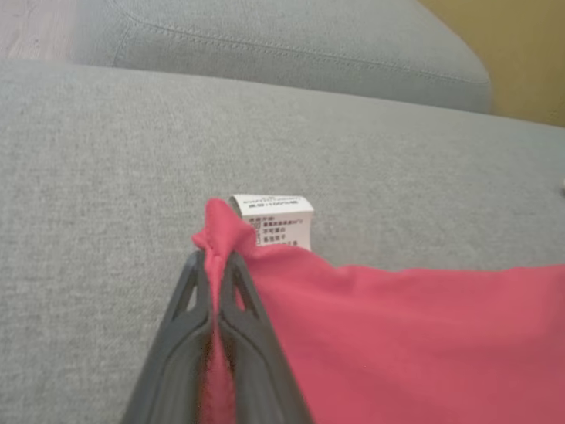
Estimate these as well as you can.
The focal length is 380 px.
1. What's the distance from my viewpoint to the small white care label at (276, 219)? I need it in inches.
5.5 inches
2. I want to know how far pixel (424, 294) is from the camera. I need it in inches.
6.0 inches
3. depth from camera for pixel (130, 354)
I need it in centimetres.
10.0 centimetres
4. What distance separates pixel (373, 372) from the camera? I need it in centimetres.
12.0 centimetres
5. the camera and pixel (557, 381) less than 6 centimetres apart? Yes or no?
No
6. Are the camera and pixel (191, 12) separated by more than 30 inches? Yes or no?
No
